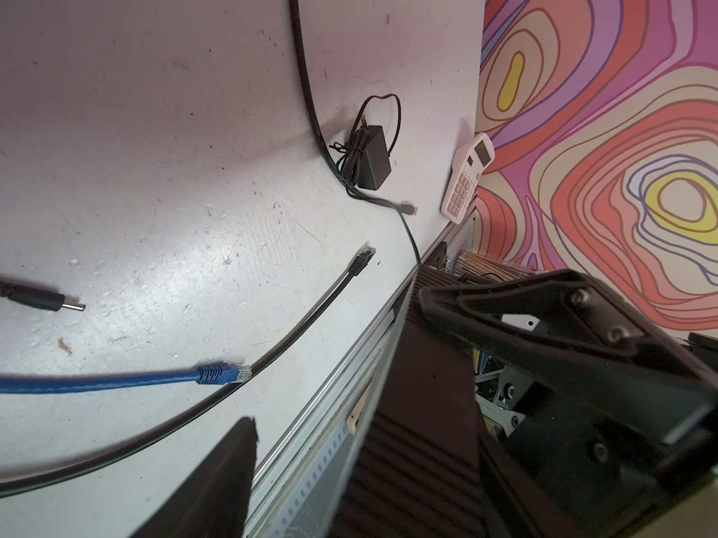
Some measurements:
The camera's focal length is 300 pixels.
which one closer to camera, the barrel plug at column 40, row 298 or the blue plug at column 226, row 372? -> The barrel plug
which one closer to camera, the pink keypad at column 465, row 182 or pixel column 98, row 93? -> Pixel column 98, row 93
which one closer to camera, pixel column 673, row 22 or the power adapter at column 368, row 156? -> The power adapter at column 368, row 156
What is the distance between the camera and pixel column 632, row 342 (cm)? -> 9.5 centimetres
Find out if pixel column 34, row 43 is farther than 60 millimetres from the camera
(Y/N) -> Y
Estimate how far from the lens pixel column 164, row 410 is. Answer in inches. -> 8.2 inches
